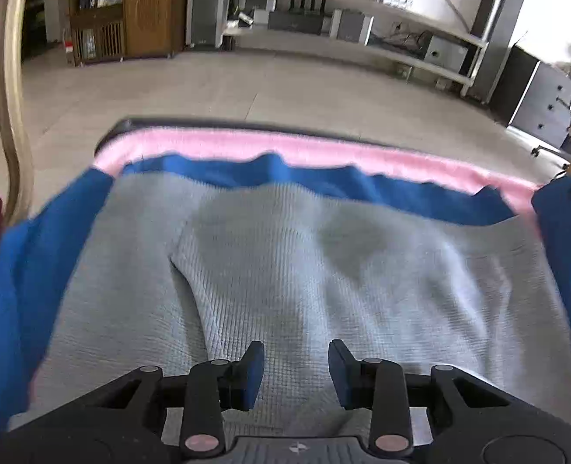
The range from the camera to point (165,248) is 227 mm.
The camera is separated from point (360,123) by 1331 mm.
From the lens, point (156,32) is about 1586 mm away.
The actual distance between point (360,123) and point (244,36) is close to 1133 mm.
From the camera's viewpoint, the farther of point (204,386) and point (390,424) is point (204,386).
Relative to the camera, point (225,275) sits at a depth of 219 mm.
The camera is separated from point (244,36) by 1849 mm.
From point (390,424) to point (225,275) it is 172 mm.
